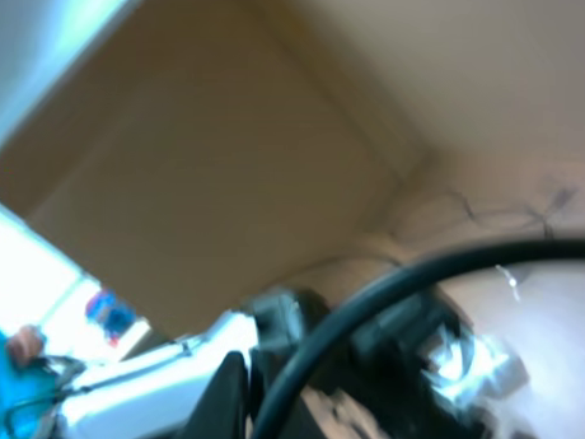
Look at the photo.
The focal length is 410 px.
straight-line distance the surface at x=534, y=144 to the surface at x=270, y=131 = 0.52 meters.
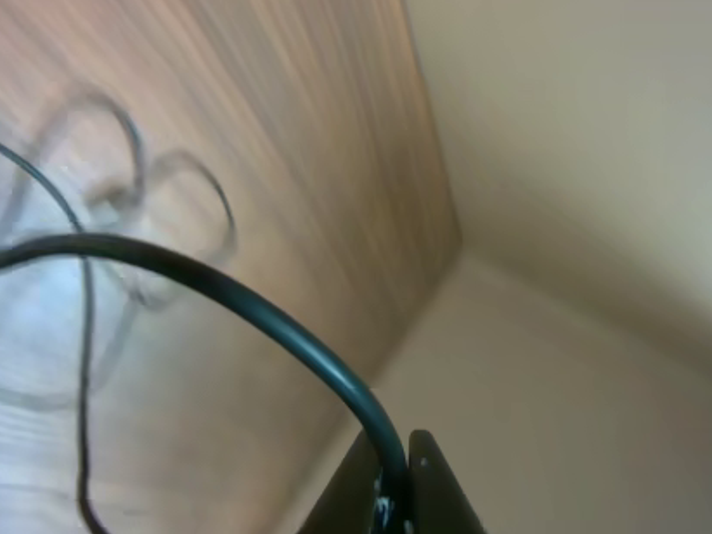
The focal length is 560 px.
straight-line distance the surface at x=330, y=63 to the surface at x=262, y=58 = 0.10 meters.
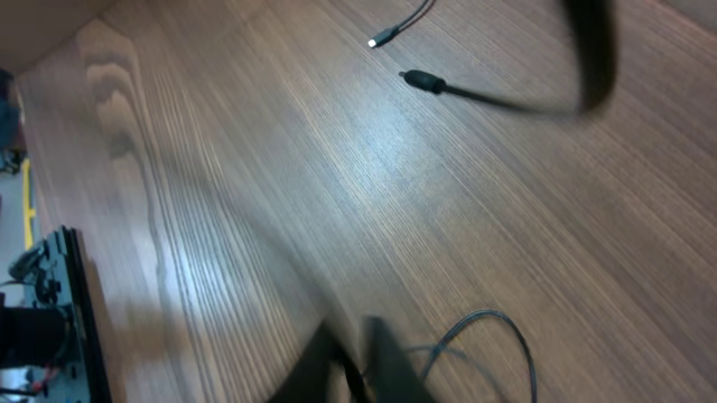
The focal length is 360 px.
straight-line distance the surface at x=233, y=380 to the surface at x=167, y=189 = 0.26 meters.
